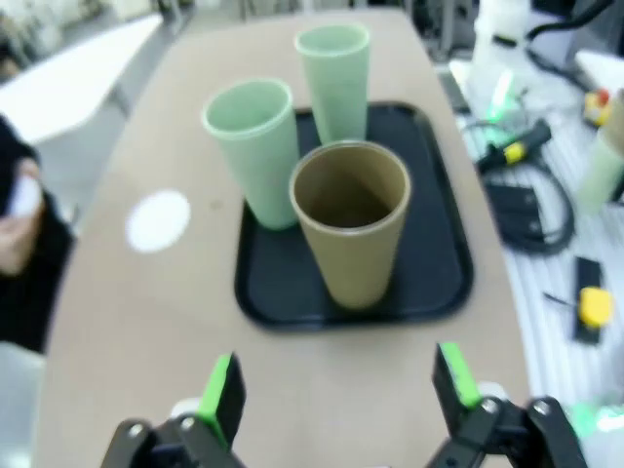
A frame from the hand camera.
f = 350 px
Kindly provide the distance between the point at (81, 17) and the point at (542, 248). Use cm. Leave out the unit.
567.4
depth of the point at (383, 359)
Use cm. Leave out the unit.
33.7
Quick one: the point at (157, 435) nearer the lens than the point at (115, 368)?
Yes.
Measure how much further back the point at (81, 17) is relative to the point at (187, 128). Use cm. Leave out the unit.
295.6
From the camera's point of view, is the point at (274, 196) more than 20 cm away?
Yes.
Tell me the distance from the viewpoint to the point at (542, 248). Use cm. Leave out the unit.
51.3
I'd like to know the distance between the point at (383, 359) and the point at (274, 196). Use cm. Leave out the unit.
20.5
